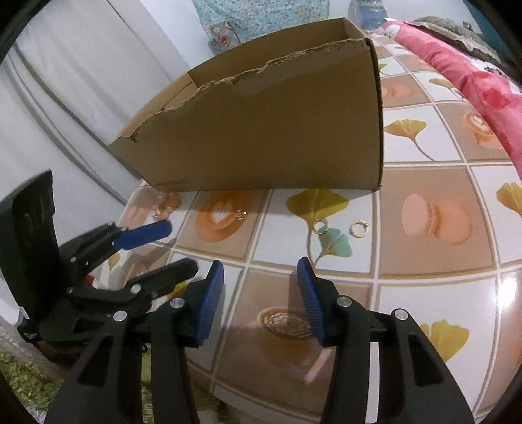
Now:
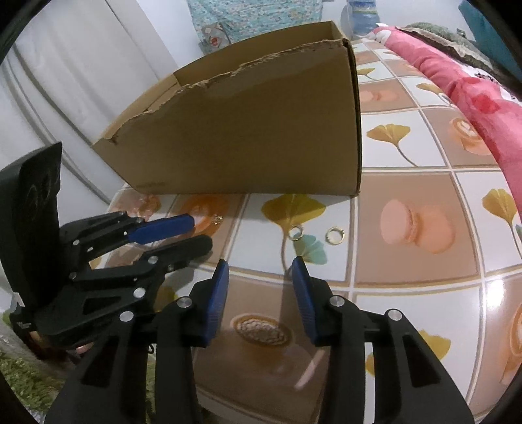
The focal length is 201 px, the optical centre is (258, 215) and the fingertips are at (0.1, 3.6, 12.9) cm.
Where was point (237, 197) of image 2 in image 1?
[260, 192]
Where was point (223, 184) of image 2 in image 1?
[247, 180]
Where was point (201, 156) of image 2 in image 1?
[225, 152]
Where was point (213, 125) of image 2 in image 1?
[238, 121]
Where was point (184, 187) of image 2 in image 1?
[206, 184]
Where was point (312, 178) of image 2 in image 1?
[335, 173]
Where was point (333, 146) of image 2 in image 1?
[357, 142]
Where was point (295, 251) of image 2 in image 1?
[321, 244]
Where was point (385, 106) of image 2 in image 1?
[400, 101]
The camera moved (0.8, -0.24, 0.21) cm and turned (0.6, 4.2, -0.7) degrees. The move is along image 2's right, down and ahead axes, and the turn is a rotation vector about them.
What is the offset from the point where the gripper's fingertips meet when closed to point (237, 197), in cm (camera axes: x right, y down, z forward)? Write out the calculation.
In image 1: (260, 192)
Lens distortion: small
With the camera's turn undone = (260, 192) rotated by (-0.6, -4.2, 0.7) degrees = (246, 194)
Parallax in x = 246 − 237 = 9 px, too small to triangulate
Depth by eye ≈ 18.7 cm
Right of the camera = (x − centre x) × depth / focal length = (237 − 258) × 18.7 / 201 = -2.0 cm
Down from the camera = (y − centre y) × depth / focal length = (197 − 215) × 18.7 / 201 = -1.7 cm
Offset = (right, down, depth) − fingertips = (-2.0, -1.7, 18.7) − (0.1, 3.6, 12.9) = (-2.1, -5.3, 5.8) cm
Between the fingers? no
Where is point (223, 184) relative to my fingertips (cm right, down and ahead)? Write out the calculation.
In image 1: (247, 180)
Lens distortion: too large to triangulate
Depth by eye ≈ 18.1 cm
Right of the camera = (x − centre x) × depth / focal length = (223 − 258) × 18.1 / 201 = -3.2 cm
Down from the camera = (y − centre y) × depth / focal length = (184 − 215) × 18.1 / 201 = -2.8 cm
Offset = (right, down, depth) − fingertips = (-3.2, -2.8, 18.1) − (0.1, 3.6, 12.9) = (-3.3, -6.4, 5.2) cm
Between the fingers? no
